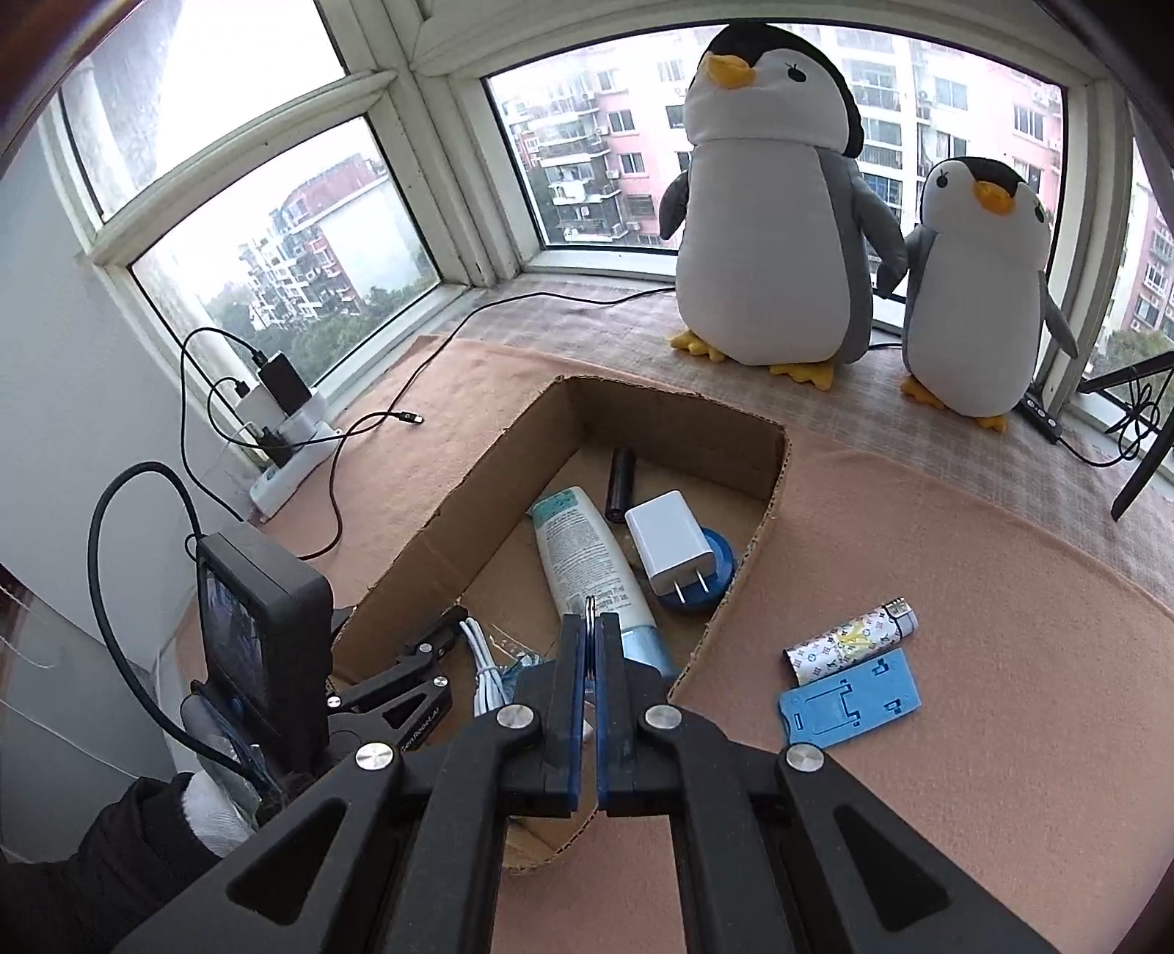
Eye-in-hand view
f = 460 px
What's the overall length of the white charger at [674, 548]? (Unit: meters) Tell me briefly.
The true length of the white charger at [674, 548], not its pixel size, is 0.051 m.
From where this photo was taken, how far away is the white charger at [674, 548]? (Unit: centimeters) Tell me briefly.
Seen from the camera, the white charger at [674, 548] lies at a depth of 22.7 cm.
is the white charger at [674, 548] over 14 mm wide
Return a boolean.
true
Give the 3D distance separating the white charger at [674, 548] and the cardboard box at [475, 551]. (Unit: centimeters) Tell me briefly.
Straight-line distance, the white charger at [674, 548] to the cardboard box at [475, 551]: 13.8 cm.
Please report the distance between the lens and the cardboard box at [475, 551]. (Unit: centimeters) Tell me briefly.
The cardboard box at [475, 551] lies at roughly 29.6 cm from the camera.
